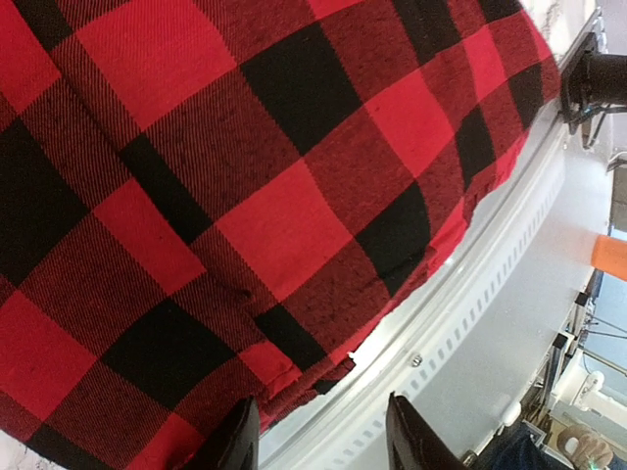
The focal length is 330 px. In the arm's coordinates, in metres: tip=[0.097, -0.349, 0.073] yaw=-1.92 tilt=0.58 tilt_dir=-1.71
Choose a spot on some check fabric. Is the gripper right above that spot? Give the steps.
Check fabric: at (236, 176)
Spot straight below the gripper: (265, 347)
Error right in the picture ≈ -0.003 m
Error up in the picture ≈ 0.067 m
Picture right, in the arm's axes = (cos(yaw), sin(yaw)) = (cos(-1.92), sin(-1.92)) = (-0.342, -0.940)
Picture up, in the arm's axes = (-sin(yaw), cos(yaw)) = (0.940, -0.342)
Move = error right · picture right + error up · picture up = -0.003 · (-0.342, -0.940) + 0.067 · (0.940, -0.342) = (0.064, -0.020) m
Target = tip + move = (0.097, -0.349) + (0.064, -0.020) = (0.161, -0.369) m
Length of the move = √(0.064² + (-0.020)²) = 0.067 m
Lined up (within 0.02 m)? 0.067 ≥ 0.02, so no
